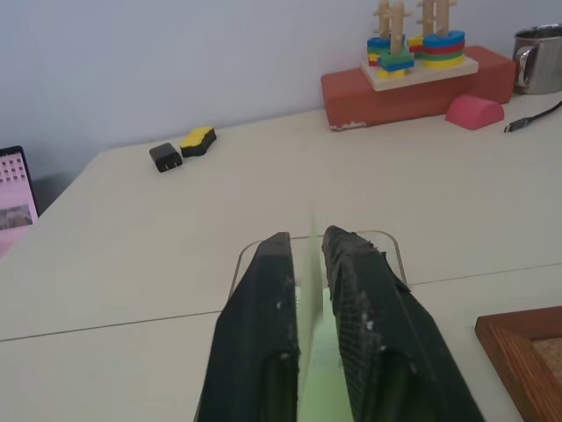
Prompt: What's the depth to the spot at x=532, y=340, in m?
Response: 0.206 m, roughly.

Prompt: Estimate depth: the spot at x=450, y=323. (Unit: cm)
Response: About 23.6 cm from the camera.

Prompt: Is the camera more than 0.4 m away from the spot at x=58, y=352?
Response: Nope

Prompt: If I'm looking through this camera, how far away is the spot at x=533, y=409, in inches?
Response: Its depth is about 6.6 in.

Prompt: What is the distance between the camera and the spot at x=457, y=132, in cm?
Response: Roughly 47.8 cm from the viewpoint.

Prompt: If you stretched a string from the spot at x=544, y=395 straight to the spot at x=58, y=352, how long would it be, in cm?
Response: Best guess: 34.4 cm.

